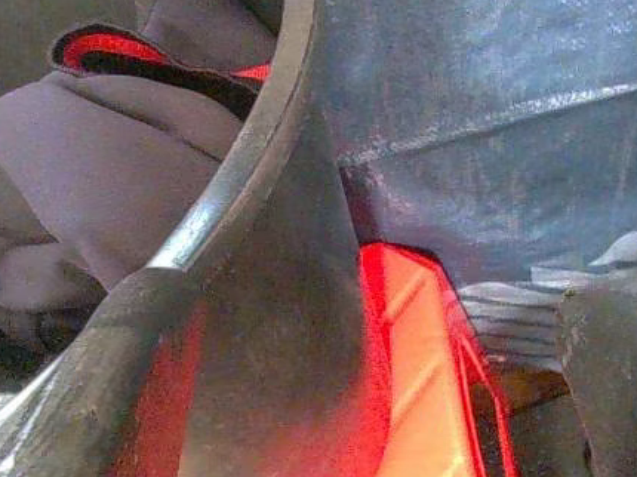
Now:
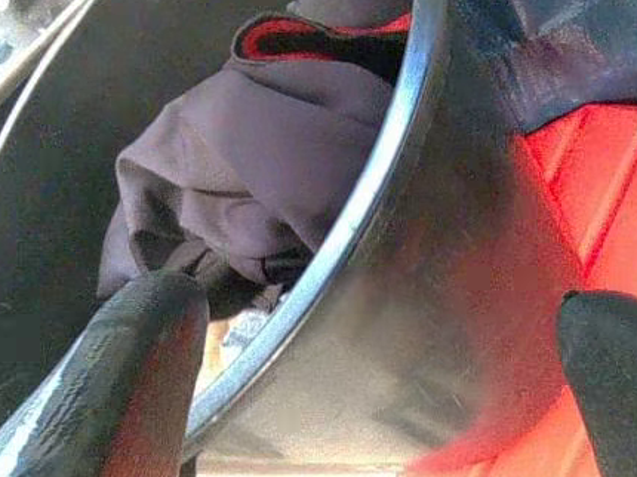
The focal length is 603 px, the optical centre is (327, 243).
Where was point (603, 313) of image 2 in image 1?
on the gripper
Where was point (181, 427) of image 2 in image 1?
on the gripper
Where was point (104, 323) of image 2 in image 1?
on the gripper
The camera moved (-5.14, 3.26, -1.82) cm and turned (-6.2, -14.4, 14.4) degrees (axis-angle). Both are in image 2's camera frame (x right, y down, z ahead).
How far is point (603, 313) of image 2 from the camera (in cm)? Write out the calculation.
Same point in image 1: it moves with the camera, so can't triangulate
Depth ≈ 8.8 cm
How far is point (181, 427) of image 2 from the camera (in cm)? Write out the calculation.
Same point in image 1: it moves with the camera, so can't triangulate
Depth ≈ 8.9 cm
